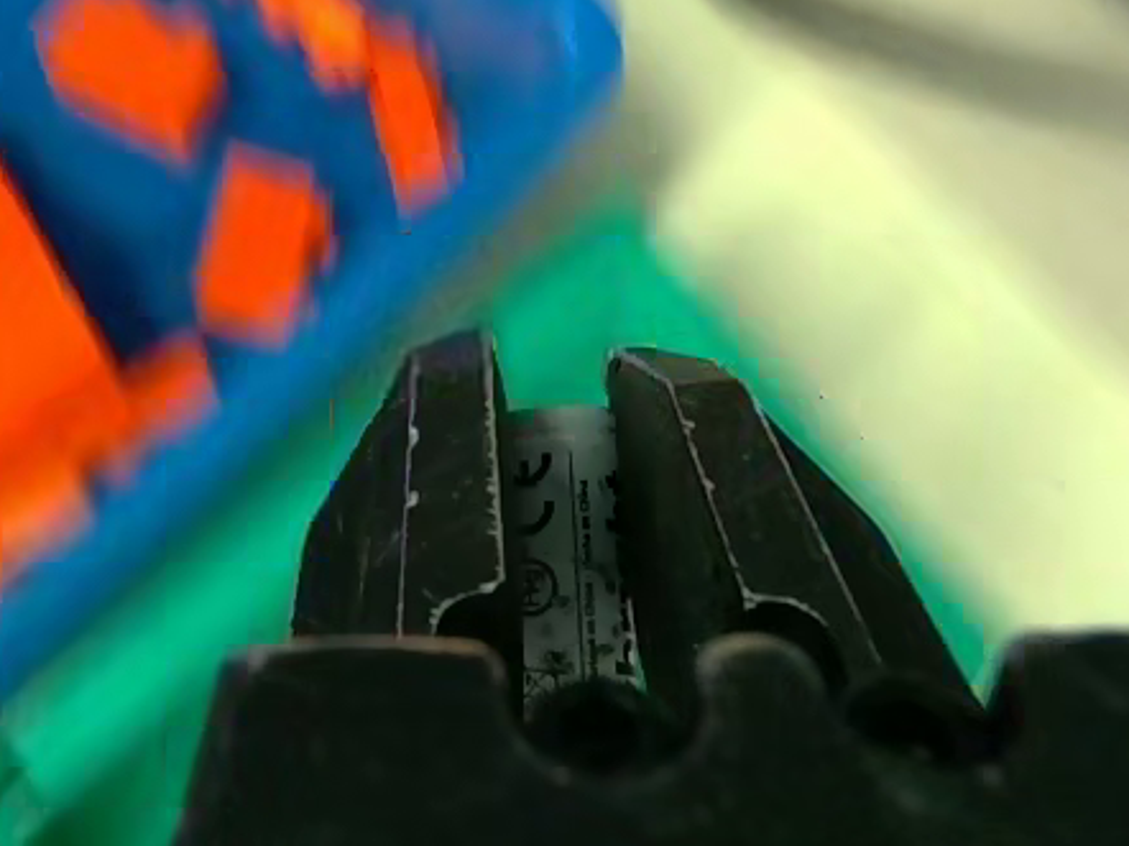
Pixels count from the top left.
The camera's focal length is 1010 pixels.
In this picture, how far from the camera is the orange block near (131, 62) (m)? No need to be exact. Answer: 0.21 metres
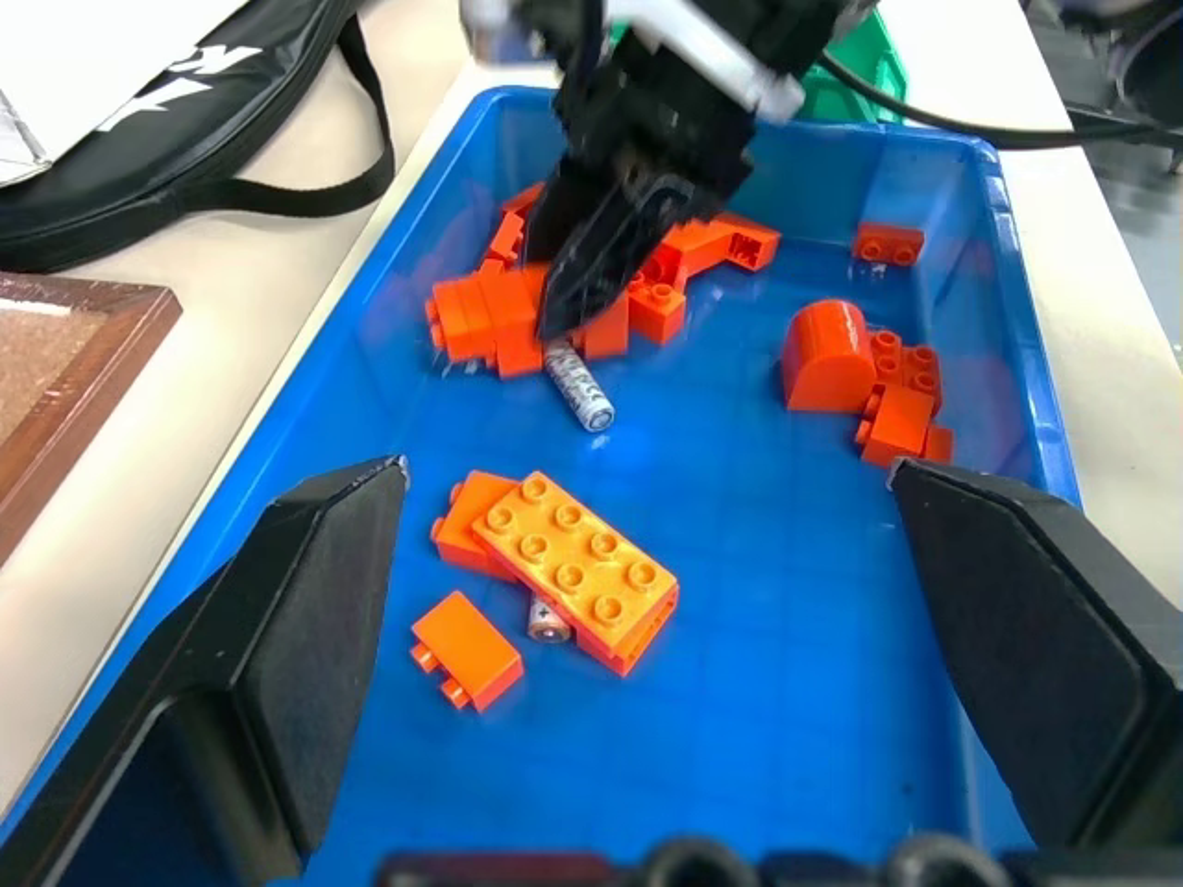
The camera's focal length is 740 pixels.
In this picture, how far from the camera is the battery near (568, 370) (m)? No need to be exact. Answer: 0.28 metres
